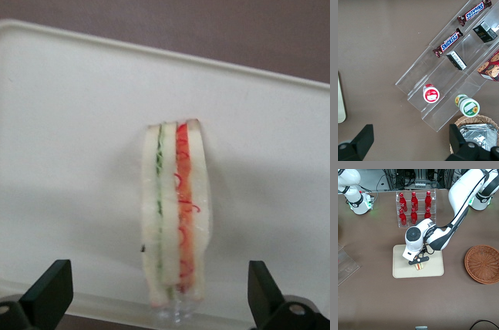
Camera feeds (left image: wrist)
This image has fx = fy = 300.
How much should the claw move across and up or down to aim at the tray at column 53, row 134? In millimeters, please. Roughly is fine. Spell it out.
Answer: one hundred eight millimetres to the left, sixty-five millimetres up
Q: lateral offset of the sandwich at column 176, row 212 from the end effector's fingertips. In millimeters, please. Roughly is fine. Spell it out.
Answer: seven millimetres to the right
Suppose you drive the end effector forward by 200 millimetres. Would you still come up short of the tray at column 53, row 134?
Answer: nope
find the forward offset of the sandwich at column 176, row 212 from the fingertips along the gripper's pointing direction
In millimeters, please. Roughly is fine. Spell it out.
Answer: sixty-two millimetres
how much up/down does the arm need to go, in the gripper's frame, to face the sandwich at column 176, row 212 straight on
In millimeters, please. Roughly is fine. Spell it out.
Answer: ten millimetres up
